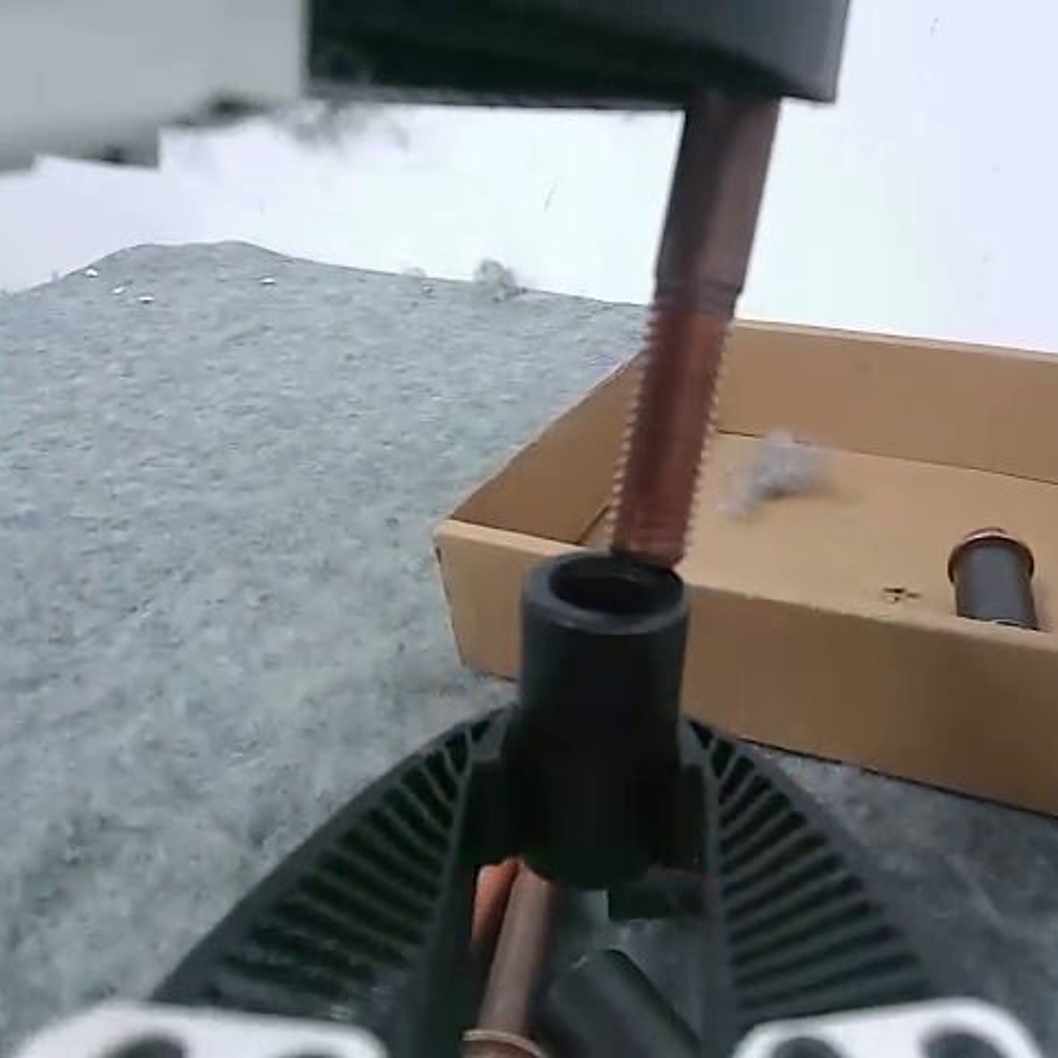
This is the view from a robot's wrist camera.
**Question:** Give me a length estimate for the copper bolt at <726, 144>. Roughly is fine.
**Answer:** I'd say 5 cm.

**Question:** Measure the straight-line distance from the copper bolt at <726, 144> to the cardboard box at <834, 651>. Roughly is fine.
**Answer:** Straight line: 12 cm.

